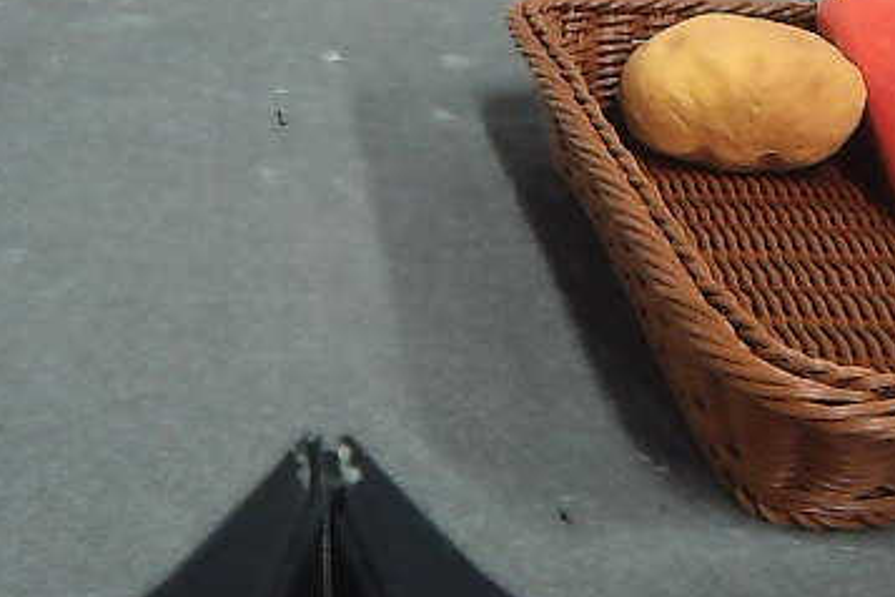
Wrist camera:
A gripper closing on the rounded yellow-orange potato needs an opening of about 60 millimetres.
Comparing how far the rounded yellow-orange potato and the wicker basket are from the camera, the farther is the rounded yellow-orange potato.
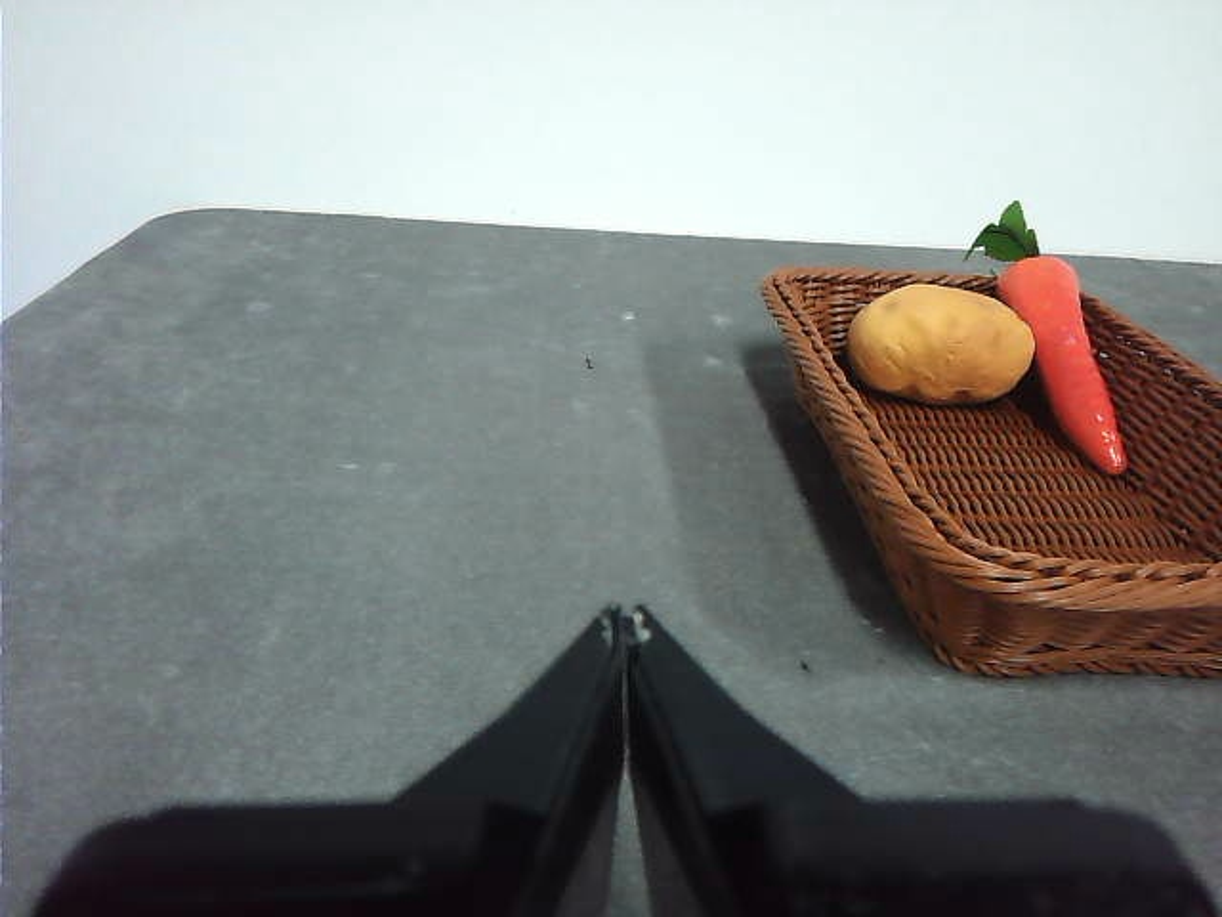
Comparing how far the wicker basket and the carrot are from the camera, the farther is the carrot.
